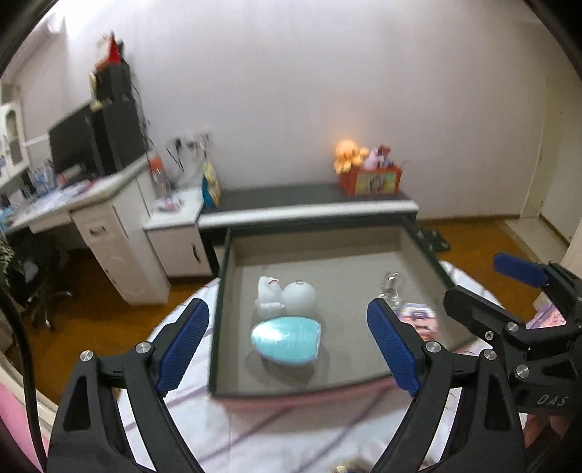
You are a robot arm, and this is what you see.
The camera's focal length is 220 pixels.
<question>How much farther from the camera is the grey tray at column 327, row 255 than the white striped cloth at column 255, row 429? No need to be exact.</question>
<answer>18 centimetres</answer>
<question>Camera-to-spot at pixel column 457, row 343 range? No need to be exact.</question>
<answer>18 centimetres</answer>
<question>From the camera, how far is the white desk at column 109, row 218? No need to be exact.</question>
<answer>73 centimetres</answer>
<question>Is the low dark-topped bench at column 309, row 197 out past 70 centimetres from the camera? (yes/no)</question>
<answer>yes</answer>
